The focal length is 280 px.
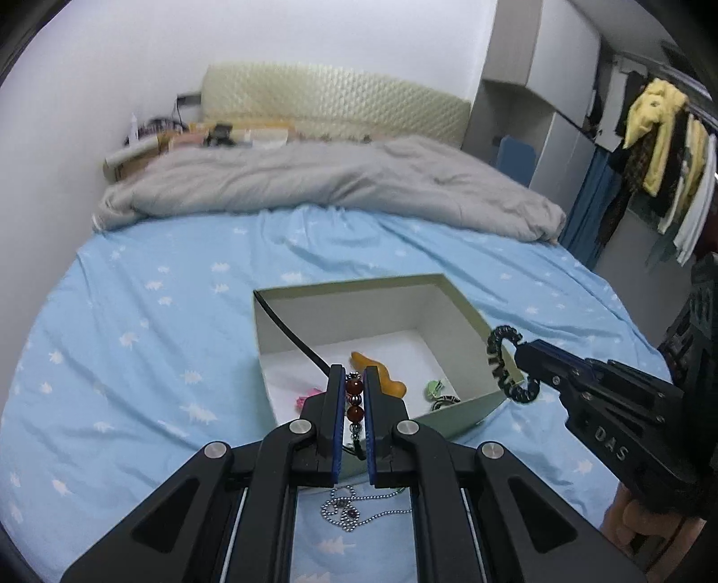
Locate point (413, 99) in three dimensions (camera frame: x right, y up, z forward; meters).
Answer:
(0.384, 1.292, 1.405)

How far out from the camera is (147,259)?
1.410 feet

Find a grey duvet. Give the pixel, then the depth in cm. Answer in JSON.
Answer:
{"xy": [322, 180], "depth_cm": 65.0}

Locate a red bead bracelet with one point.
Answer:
(353, 399)

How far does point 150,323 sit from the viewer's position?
32.6 centimetres

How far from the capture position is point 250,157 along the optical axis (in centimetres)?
88.2

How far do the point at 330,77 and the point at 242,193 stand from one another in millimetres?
1266

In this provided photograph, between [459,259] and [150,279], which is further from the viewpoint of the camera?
[459,259]

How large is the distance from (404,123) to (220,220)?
1.489 meters

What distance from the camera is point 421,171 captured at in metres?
1.031

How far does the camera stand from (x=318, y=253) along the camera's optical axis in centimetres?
52.0

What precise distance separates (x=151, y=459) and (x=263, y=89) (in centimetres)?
175.0

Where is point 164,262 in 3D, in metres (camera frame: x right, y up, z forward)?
(-0.359, 0.074, 0.433)

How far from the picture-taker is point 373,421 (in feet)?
0.273

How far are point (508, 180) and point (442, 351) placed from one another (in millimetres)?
1048

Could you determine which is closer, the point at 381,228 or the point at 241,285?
the point at 241,285

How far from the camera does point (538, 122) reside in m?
1.311

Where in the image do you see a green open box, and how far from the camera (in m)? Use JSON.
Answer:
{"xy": [471, 310], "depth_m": 0.314}

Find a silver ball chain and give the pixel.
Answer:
(354, 516)

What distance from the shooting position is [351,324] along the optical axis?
0.356 metres

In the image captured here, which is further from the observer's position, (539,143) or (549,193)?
(549,193)

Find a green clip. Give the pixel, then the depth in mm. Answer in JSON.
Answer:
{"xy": [434, 387], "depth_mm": 337}
